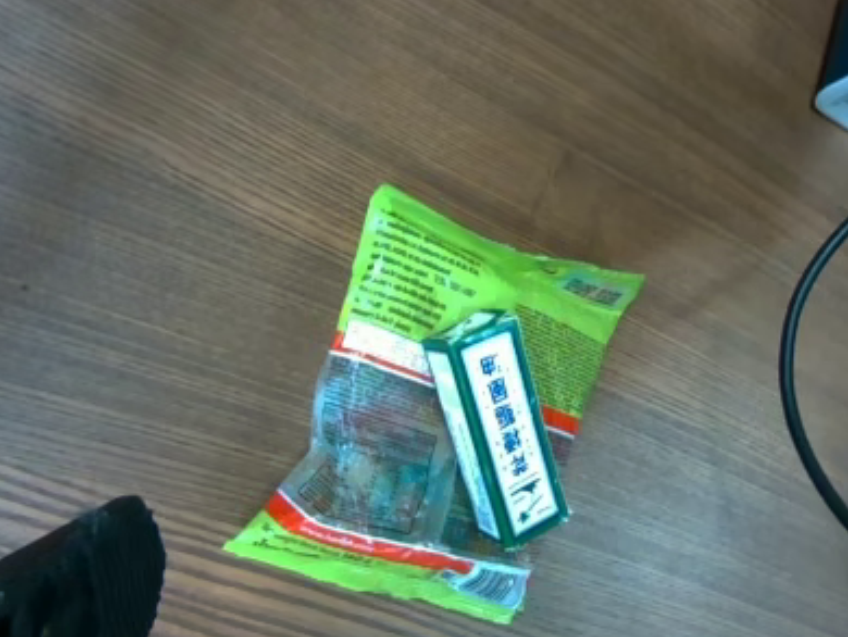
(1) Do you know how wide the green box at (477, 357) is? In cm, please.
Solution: 3.7 centimetres
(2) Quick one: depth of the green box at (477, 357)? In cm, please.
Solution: 28.4 centimetres
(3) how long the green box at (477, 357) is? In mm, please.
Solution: 96 millimetres
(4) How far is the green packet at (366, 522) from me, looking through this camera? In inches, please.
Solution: 11.1 inches
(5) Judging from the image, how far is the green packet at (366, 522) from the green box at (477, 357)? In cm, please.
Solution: 7.9 centimetres
